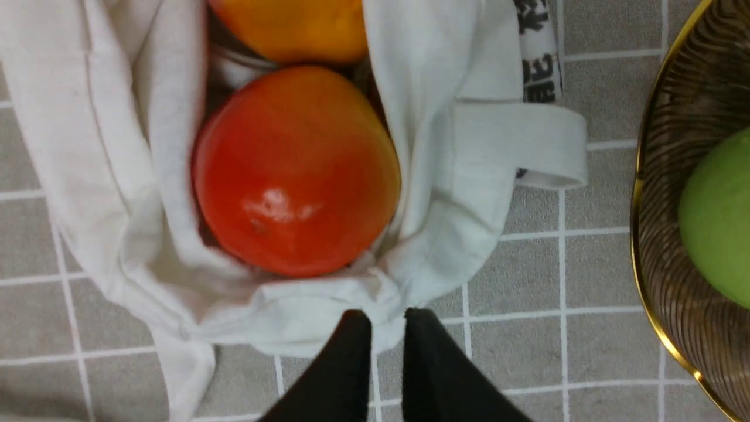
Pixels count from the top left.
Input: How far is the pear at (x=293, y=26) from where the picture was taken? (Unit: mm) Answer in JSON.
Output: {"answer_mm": 160}
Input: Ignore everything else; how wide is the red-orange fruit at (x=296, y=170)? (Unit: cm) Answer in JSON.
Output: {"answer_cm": 6.7}
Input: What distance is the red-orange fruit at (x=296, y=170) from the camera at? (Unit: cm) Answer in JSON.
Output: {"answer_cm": 16.4}
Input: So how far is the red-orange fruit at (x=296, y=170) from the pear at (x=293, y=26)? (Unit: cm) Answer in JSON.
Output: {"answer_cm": 4.3}
